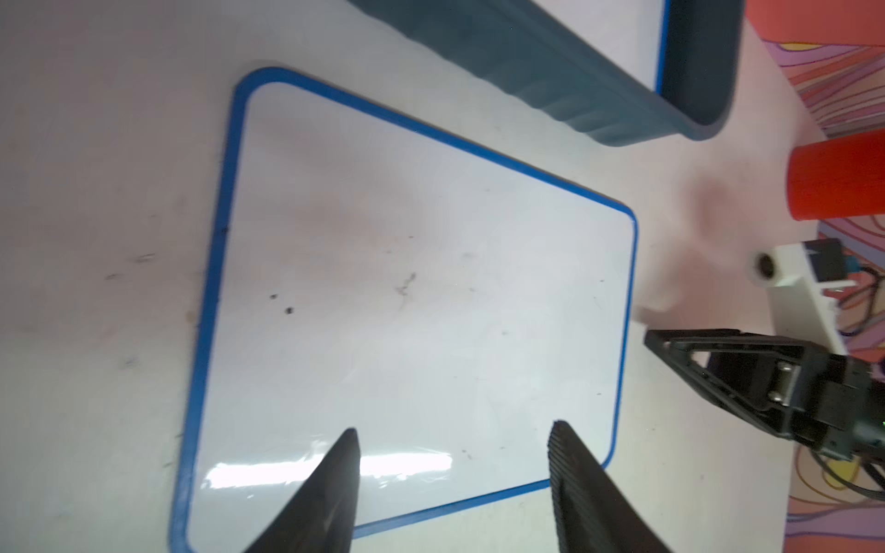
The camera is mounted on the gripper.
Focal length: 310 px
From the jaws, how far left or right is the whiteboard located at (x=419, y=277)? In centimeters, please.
Left: 1.3 cm

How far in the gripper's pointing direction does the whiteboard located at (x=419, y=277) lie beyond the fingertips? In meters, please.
About 0.096 m

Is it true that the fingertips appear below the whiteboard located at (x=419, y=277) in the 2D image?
Yes

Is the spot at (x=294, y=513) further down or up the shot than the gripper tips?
Down

